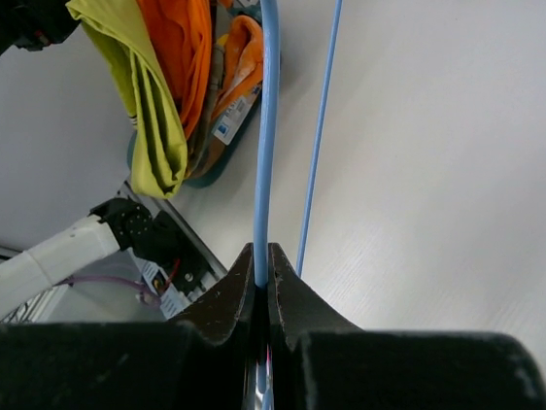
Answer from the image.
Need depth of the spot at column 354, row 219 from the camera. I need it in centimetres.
49.0
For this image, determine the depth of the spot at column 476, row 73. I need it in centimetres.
45.8
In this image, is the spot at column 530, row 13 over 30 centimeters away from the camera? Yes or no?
yes
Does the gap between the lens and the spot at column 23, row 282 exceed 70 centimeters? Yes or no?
no
